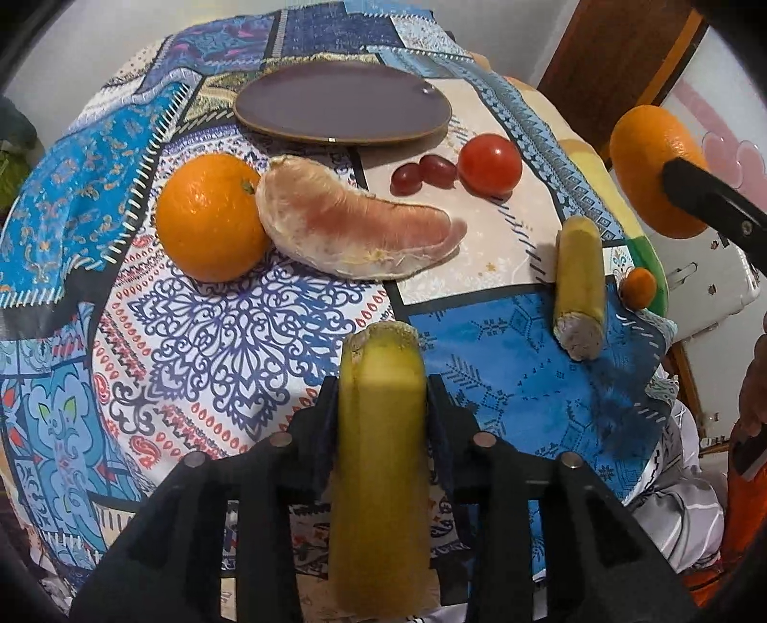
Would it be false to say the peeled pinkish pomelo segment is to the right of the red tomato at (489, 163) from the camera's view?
Yes

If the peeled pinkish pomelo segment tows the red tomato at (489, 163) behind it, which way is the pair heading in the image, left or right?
Left

